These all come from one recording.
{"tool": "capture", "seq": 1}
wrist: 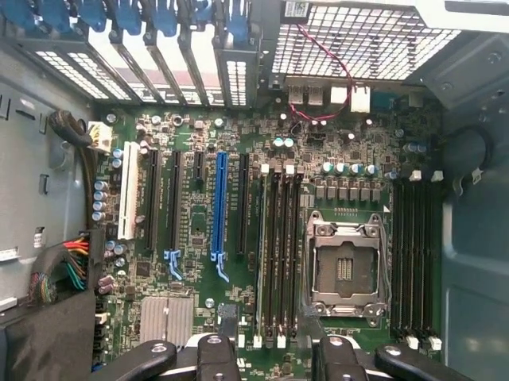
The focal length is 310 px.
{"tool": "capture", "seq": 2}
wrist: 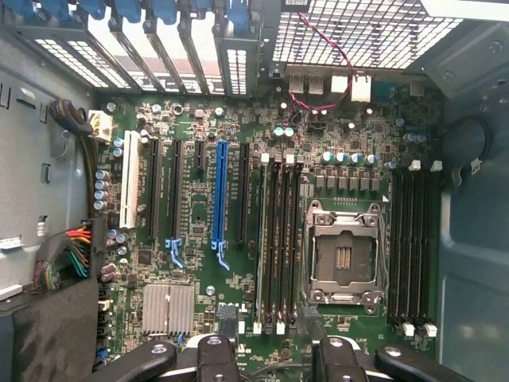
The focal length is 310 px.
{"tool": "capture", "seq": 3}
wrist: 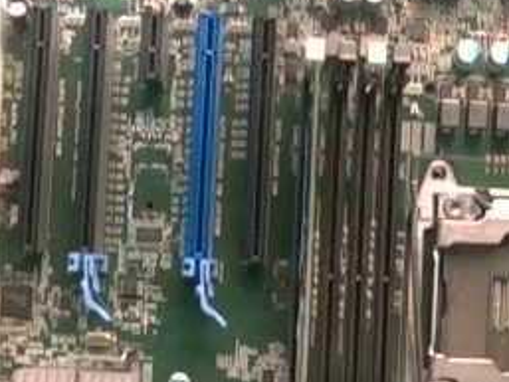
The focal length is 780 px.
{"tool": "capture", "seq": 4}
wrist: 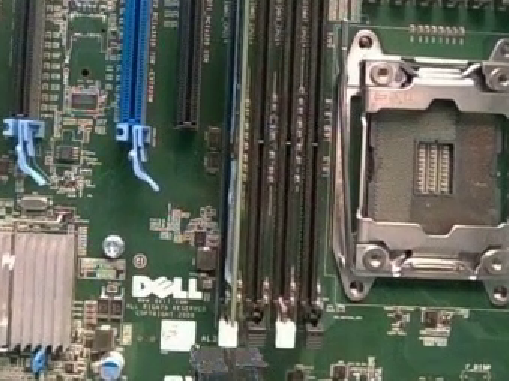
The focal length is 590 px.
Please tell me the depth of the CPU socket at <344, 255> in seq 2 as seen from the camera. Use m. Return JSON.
{"estimate_m": 0.290}

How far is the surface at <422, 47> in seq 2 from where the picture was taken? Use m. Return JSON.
{"estimate_m": 0.223}

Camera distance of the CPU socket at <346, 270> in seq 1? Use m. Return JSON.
{"estimate_m": 0.285}

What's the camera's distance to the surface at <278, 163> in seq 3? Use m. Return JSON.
{"estimate_m": 0.295}

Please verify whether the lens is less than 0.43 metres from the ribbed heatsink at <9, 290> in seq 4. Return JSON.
{"estimate": true}

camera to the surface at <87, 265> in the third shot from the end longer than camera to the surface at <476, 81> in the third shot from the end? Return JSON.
{"estimate": true}

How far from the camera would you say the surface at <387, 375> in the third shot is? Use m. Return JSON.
{"estimate_m": 0.281}

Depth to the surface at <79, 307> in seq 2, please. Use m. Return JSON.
{"estimate_m": 0.232}

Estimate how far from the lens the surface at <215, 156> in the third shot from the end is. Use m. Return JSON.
{"estimate_m": 0.292}

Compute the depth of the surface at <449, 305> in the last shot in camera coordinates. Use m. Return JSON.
{"estimate_m": 0.240}

